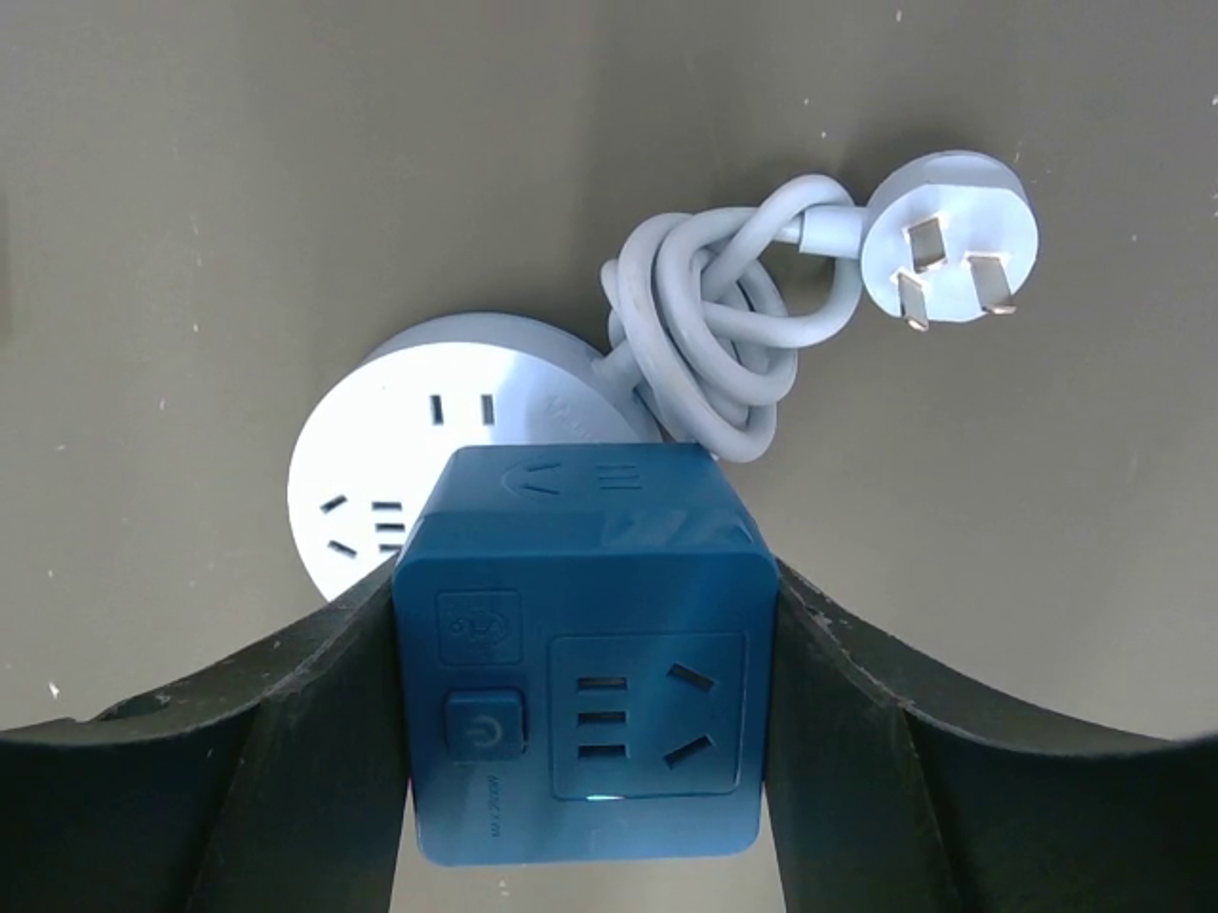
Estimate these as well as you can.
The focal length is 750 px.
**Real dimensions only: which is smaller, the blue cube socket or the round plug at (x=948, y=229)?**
round plug

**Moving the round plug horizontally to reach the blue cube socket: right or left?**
left

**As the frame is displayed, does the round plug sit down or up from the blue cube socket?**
up

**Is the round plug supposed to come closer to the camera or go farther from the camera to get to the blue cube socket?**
closer

